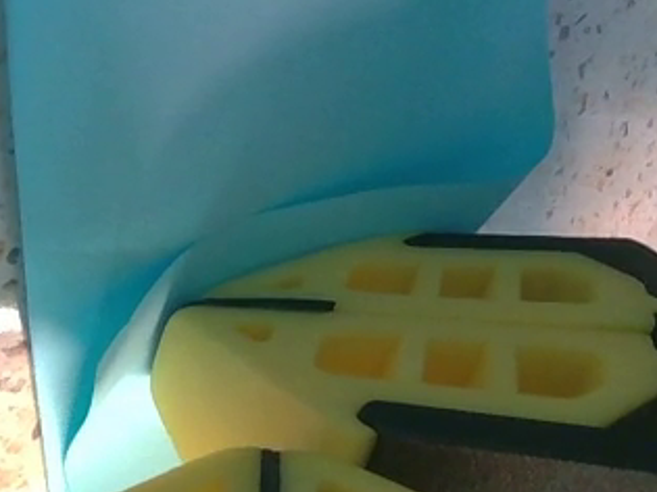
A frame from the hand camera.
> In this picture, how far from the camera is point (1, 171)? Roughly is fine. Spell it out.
eighty-eight millimetres
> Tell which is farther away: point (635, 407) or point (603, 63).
point (603, 63)
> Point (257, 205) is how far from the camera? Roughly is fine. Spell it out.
one hundred eighteen millimetres
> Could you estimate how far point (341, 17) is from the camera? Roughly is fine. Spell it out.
one hundred ten millimetres
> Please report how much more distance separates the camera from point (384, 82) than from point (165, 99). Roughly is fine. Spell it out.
twenty-three millimetres
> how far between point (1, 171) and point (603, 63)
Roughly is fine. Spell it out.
one hundred twenty-three millimetres
